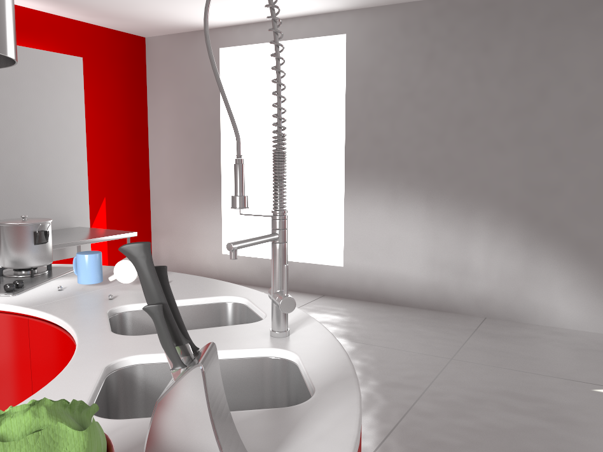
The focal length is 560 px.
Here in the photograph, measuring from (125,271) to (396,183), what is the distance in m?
3.41

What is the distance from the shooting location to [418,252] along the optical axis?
4886 mm

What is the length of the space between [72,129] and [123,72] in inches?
45.5

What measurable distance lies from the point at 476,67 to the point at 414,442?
307 cm

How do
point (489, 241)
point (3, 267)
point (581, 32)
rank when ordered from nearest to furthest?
point (3, 267) < point (581, 32) < point (489, 241)

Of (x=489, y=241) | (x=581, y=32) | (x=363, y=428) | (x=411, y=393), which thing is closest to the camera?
(x=363, y=428)

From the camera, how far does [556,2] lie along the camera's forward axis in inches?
164

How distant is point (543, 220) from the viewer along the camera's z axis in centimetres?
437

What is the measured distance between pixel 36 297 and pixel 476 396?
2.37m

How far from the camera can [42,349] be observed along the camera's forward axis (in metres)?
1.62

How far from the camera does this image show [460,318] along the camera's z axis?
465 centimetres

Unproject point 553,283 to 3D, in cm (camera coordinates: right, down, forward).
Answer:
(196, 45, 438)

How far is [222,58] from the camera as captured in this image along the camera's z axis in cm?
574

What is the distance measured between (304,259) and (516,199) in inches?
83.6

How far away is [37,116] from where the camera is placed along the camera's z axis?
474 centimetres

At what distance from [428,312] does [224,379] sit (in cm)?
376

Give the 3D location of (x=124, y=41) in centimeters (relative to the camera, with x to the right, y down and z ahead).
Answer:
(-185, -192, 589)

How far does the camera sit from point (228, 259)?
5.91m

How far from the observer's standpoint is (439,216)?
476 cm

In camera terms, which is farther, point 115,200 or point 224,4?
point 115,200

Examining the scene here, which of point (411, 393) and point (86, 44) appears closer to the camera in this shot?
point (411, 393)

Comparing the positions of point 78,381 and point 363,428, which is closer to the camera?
point 78,381

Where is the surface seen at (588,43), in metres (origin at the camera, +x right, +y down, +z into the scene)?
(2.08, -1.33, 4.10)
